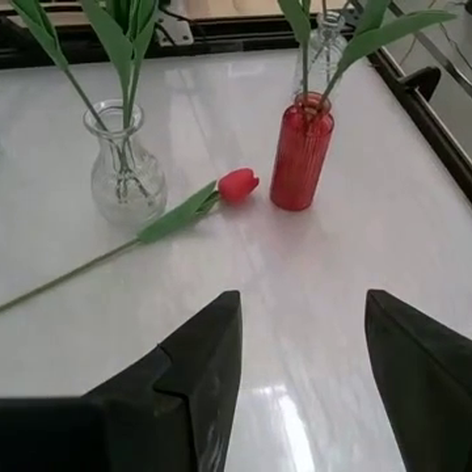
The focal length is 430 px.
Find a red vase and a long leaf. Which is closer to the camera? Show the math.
Red vase: at (306, 131), depth ~ 40.6 cm
Long leaf: at (196, 207), depth ~ 45.6 cm
Comparison: 40.6 < 45.6
Answer: red vase
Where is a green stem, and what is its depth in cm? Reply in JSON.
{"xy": [131, 243], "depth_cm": 45.2}
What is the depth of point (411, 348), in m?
0.078
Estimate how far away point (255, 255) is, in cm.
46.0
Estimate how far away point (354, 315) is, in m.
0.428
